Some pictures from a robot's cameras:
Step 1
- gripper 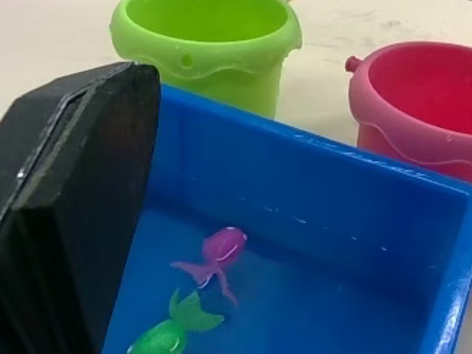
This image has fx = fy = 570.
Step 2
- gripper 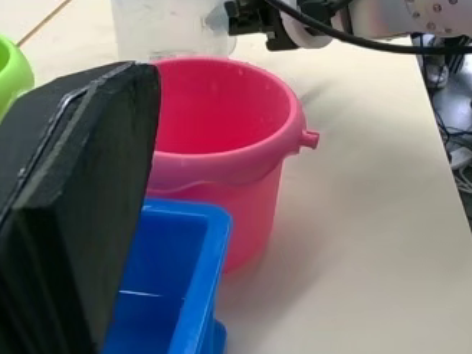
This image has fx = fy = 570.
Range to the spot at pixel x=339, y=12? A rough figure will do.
About 358mm.
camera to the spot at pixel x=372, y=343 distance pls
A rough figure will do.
Roughly 279mm from the viewpoint.
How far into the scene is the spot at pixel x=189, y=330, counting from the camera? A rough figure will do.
Looks like 200mm.
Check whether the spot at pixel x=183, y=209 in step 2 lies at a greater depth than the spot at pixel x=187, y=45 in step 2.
no
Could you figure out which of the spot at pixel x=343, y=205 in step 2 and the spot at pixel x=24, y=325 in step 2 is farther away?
My answer is the spot at pixel x=343, y=205 in step 2.
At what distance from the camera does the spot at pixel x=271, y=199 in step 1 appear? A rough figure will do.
It's roughly 272mm from the lens.
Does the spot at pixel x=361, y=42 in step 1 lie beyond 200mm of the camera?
yes
